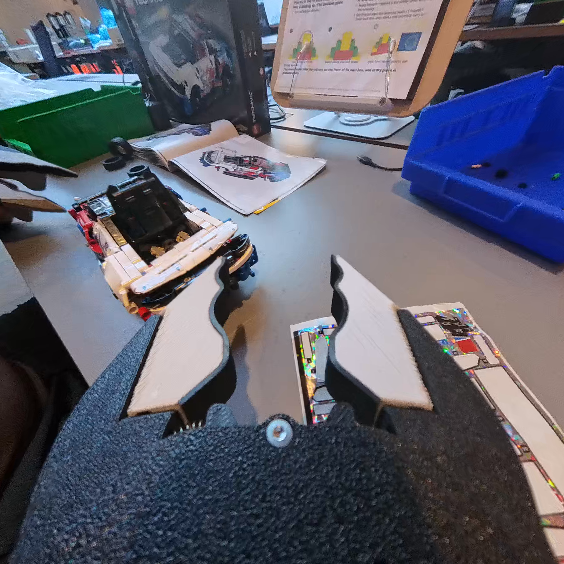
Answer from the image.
The depth of point 438,410 is 2.4 inches.
In this image, point 481,149 is behind point 385,264 by roughly 4.3 inches.
Measured point to point, point 385,264 and point 448,378 are 8.3 inches apart.
Between point 448,378 and point 295,226, the one more in the foreground is point 448,378.
The estimated distance from point 481,149 to point 557,89 is 5.1 inches.
The z-distance from the camera to point 557,89 is 14.0 inches.
